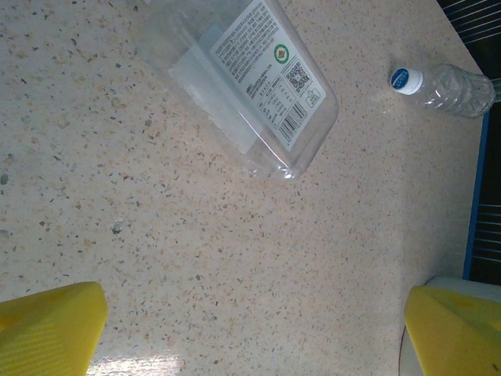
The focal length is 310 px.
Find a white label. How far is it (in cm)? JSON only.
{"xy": [254, 51], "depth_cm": 19.3}
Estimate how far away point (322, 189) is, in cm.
31.7
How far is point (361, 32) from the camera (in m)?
0.348
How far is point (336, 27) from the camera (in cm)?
32.0
